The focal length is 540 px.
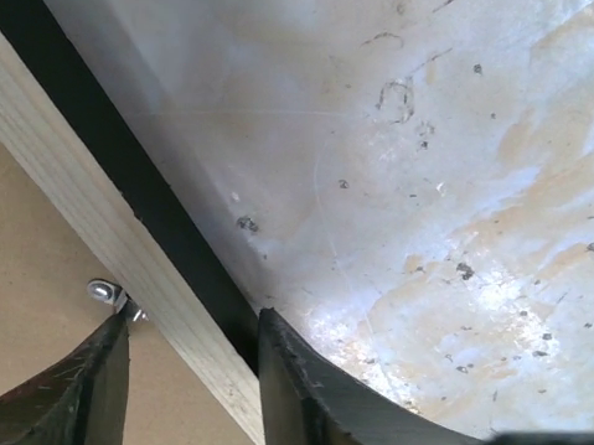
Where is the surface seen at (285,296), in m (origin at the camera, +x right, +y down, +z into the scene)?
(-0.004, 0.021, 0.151)

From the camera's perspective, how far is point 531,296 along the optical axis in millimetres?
151

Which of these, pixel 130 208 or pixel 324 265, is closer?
pixel 130 208

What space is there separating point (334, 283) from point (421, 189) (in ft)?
0.115

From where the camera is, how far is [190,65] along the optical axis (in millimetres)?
109

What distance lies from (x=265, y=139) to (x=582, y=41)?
2.44 inches

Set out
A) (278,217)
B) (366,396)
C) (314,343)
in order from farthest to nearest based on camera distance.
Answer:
(314,343) > (278,217) > (366,396)

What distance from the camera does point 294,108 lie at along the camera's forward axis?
11.6 centimetres

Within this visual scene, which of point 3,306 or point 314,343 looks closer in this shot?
point 3,306

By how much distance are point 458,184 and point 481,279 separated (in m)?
0.032

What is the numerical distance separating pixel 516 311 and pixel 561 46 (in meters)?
0.073

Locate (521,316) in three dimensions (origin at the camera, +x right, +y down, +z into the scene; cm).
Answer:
(6.0, 2.6, 15.5)

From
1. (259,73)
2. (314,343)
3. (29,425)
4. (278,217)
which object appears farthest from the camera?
(314,343)

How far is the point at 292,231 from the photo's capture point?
0.136 meters

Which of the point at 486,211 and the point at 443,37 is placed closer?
the point at 443,37

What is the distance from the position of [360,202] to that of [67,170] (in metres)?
0.067

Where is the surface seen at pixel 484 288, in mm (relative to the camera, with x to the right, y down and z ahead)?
(48, 17, 149)

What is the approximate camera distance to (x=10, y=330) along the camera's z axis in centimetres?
14.7

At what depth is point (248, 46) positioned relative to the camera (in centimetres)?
10.8

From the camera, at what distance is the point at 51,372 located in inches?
3.55

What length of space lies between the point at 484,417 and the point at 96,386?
14.2cm

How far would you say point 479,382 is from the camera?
0.568 ft

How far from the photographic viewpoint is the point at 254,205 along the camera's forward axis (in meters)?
0.131
